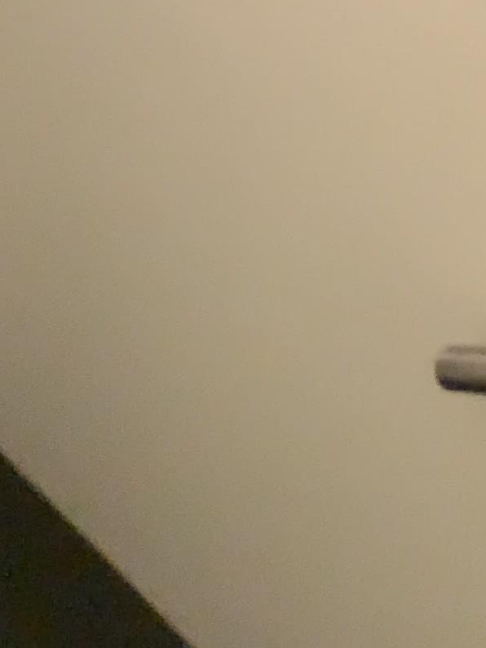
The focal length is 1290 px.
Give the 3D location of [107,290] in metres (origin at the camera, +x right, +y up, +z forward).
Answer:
(-0.19, 0.05, 1.80)

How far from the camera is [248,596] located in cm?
185

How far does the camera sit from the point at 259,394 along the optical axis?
5.22 feet

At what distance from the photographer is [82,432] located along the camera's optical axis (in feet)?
6.78

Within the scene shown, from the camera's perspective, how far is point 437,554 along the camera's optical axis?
1.44m

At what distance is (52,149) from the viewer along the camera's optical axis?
1.75 m

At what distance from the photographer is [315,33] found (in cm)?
123

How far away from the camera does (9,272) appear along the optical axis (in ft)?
6.68

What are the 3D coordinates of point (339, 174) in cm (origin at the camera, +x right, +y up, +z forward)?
(10, 15, 129)

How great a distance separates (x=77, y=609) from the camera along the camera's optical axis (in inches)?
86.1

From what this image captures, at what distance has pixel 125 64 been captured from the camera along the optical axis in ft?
4.96
